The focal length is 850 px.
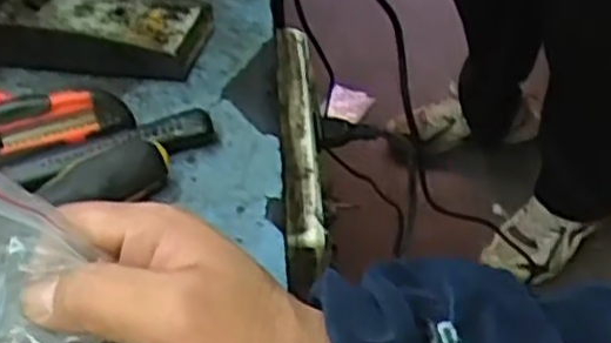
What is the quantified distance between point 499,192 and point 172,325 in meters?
1.444

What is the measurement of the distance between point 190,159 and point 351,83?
1391 millimetres

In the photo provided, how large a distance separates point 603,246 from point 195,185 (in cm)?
116.5

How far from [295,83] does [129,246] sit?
28.4cm

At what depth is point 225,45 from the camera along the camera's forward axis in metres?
0.583

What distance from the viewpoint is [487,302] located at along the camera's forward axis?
342 millimetres

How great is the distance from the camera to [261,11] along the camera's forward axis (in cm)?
61.0

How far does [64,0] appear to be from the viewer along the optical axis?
2.003 feet

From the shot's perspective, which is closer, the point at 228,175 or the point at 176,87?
the point at 228,175

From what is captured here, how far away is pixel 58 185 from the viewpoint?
0.437 metres

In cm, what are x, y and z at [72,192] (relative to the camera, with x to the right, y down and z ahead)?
(-12.2, 1.1, 43.9)

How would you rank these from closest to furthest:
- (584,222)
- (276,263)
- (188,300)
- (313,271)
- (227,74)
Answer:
(188,300) → (276,263) → (313,271) → (227,74) → (584,222)

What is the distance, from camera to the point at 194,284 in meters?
0.299

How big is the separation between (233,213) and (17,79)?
0.211 m

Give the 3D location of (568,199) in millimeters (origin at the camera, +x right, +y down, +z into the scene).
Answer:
(438, 46, 1429)

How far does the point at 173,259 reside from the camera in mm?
320

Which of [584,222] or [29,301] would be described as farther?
[584,222]

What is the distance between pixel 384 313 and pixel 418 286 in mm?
43

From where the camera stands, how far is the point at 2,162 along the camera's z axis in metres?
0.473

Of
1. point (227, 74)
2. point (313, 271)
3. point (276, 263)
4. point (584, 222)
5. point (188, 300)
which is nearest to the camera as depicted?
point (188, 300)

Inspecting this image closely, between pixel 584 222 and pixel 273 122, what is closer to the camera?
pixel 273 122

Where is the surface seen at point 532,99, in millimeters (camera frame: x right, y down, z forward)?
(480, -153, 1807)

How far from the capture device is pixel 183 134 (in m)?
0.484
